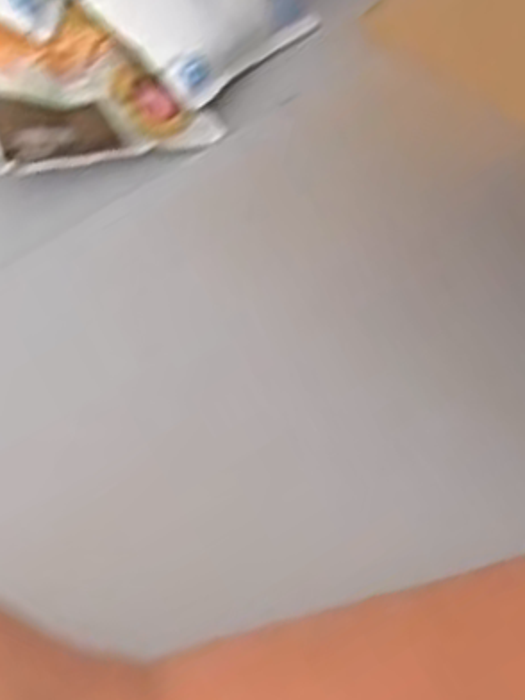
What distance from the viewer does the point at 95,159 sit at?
1.674 ft

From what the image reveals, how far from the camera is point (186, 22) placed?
535 mm

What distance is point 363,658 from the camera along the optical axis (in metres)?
0.29

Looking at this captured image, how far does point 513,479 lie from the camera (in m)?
0.42

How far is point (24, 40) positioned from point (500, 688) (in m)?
0.35

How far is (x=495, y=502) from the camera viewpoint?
42.4 centimetres

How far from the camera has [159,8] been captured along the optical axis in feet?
1.75

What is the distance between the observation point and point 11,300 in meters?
0.50

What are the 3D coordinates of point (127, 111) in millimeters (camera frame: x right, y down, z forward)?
(-56, -97, 517)

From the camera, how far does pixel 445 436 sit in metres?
0.43

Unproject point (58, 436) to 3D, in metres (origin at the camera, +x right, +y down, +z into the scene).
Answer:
(-0.080, 0.034, 0.467)

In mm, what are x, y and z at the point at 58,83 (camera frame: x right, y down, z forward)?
(-85, -108, 513)

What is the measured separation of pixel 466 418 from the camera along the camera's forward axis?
429mm
